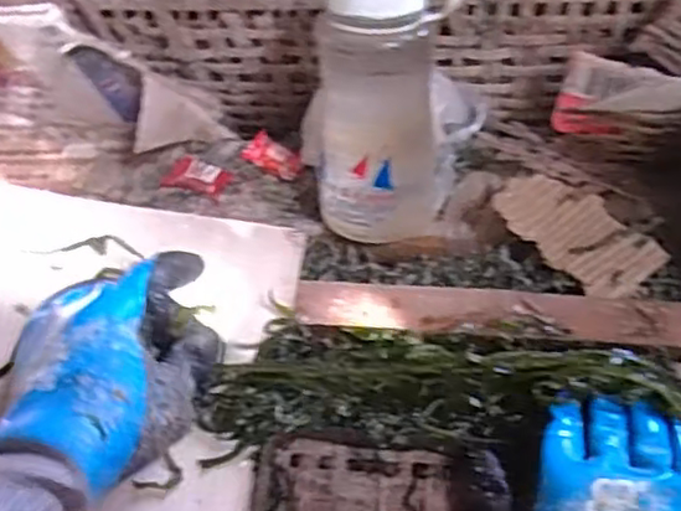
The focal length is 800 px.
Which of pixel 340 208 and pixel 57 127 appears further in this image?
pixel 57 127

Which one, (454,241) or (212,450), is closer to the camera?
(212,450)

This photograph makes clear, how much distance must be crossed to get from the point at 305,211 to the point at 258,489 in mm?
267

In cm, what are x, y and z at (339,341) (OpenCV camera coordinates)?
(0.0, 5.1, 47.2)

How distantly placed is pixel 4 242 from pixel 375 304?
0.740 feet

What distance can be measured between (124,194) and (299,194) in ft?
0.496

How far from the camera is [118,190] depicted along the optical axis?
0.696 m

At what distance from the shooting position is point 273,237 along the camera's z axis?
0.506m

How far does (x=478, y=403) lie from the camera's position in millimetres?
429

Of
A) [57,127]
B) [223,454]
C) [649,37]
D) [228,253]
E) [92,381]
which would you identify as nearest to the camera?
[92,381]

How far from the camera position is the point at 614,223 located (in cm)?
55.5

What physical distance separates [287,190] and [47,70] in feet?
0.679

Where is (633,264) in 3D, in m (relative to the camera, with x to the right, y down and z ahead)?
(0.193, 0.006, 0.519)

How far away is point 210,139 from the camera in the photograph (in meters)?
0.706

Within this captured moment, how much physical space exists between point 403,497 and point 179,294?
0.173 meters

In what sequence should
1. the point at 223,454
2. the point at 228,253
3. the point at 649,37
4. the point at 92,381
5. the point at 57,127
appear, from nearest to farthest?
the point at 92,381 → the point at 223,454 → the point at 228,253 → the point at 649,37 → the point at 57,127

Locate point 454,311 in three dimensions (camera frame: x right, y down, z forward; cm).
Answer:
(6.8, 3.3, 47.2)

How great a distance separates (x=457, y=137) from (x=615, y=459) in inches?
13.22

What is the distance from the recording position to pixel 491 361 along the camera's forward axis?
16.85 inches

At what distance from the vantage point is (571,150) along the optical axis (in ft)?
2.007

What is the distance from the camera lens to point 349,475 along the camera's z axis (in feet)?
1.464

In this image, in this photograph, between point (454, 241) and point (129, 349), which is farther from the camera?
point (454, 241)

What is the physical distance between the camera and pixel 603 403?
39.9 cm
